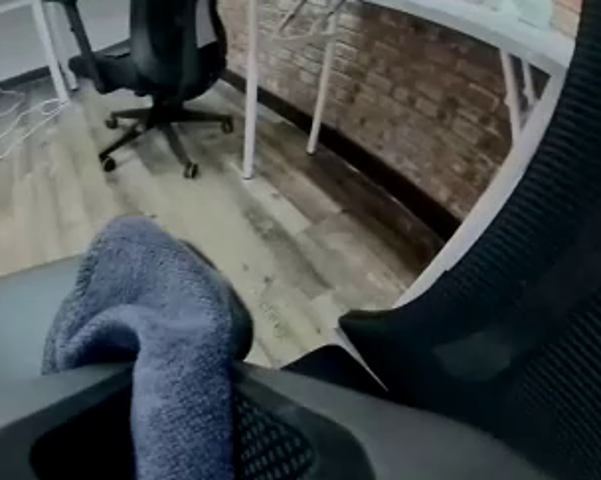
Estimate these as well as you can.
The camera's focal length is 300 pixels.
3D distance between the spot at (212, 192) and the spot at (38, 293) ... 100.6 cm
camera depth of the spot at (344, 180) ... 124.2 cm
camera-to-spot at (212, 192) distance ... 106.6 cm
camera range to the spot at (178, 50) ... 78.2 cm
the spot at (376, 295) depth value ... 93.2 cm
